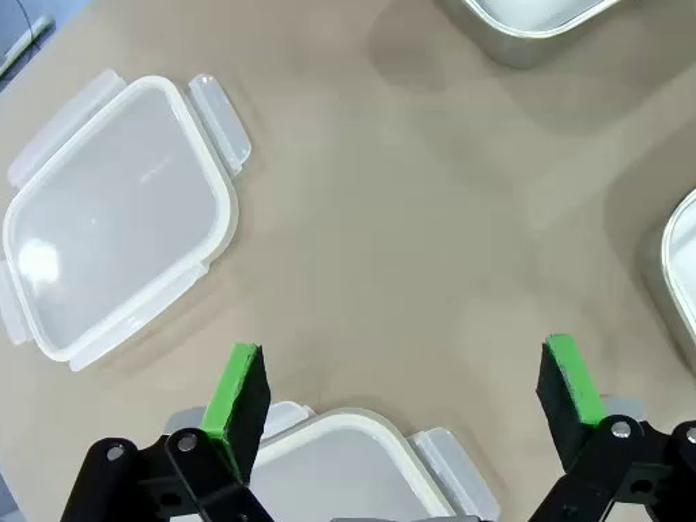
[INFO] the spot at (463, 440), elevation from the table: 0.0 cm
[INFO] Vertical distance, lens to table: 25.3 cm
